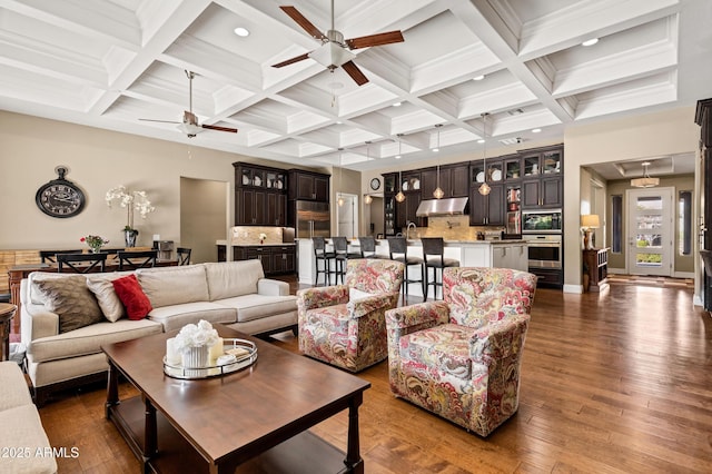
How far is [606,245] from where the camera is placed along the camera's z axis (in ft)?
31.2

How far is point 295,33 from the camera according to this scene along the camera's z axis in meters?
3.32

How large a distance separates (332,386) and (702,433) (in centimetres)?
213

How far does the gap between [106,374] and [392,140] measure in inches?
259

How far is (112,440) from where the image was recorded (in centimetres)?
198

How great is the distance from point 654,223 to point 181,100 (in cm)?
1095

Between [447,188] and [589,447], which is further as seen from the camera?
[447,188]

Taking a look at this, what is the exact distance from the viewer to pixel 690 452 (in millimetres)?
1830

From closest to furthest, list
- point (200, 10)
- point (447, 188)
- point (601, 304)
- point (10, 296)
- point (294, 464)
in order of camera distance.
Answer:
point (294, 464)
point (200, 10)
point (10, 296)
point (601, 304)
point (447, 188)

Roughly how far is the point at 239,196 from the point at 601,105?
7.30m

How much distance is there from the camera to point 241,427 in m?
1.29

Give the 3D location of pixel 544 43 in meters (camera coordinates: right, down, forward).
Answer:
(1.91, -1.95, 3.59)

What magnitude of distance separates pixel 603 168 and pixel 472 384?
7.89 m

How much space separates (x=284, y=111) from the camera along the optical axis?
628cm

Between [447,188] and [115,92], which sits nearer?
[115,92]

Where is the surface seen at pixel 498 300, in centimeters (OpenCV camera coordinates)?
(98, 44, 243)

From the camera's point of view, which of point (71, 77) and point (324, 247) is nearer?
point (71, 77)

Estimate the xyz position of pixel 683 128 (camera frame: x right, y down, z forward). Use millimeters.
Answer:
(4942, -1636, 5352)

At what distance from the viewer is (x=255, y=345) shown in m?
2.14

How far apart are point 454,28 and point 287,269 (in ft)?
22.4

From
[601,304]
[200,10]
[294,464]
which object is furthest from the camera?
[601,304]

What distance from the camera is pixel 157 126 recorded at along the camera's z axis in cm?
634

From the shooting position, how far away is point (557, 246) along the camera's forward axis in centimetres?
686
